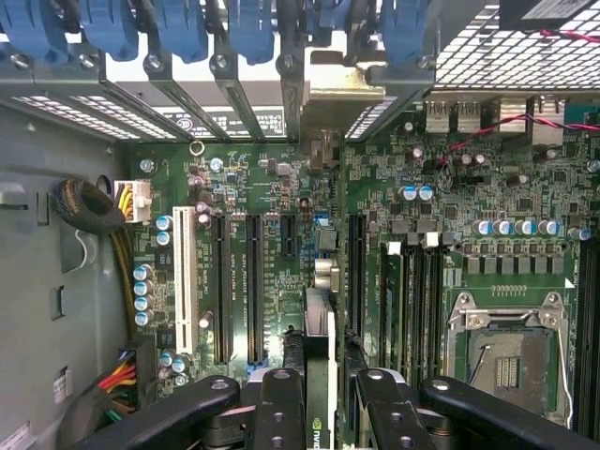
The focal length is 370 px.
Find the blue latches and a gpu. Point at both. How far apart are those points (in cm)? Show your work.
Blue latches: pixel (178, 28), depth ≈ 9.7 cm
Gpu: pixel (318, 342), depth ≈ 13.9 cm
Offset in the image plane ≈ 10.3 cm
Depth offset = 13.9 - 9.7 = 4.2 cm
Straight-line distance = √(offset in the image plane² + depth offset²) = √(10.3² + 4.2²) = 11.1 cm
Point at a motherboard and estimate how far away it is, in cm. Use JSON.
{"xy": [281, 187], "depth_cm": 22.2}
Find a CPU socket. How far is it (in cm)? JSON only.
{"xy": [511, 361], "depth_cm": 22.8}
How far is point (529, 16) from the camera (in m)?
0.087
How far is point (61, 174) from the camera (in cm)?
16.8
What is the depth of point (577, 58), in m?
0.144
